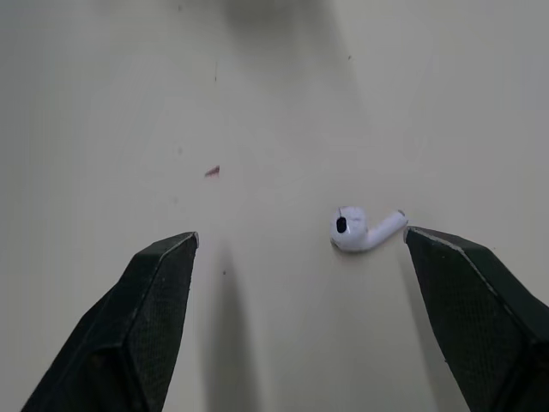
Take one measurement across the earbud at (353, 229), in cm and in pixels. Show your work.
Actual span ≈ 2.4 cm
Opposite edges: (330, 227), (394, 233)
Span in the image = sqrt((394 - 330)^2 + (233 - 227)^2) = 64 px
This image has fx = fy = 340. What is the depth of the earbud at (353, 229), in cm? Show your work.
Depth = focal length * actual span / span in the image = 340 * 2.4 / 64 = 12.8 cm
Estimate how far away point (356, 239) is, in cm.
12.5
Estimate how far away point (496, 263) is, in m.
0.070
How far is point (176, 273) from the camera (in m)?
0.084
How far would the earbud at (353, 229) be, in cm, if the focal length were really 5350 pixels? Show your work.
Depth = focal length * actual span / span in the image = 5350 * 2.4 / 64 = 200.6 cm
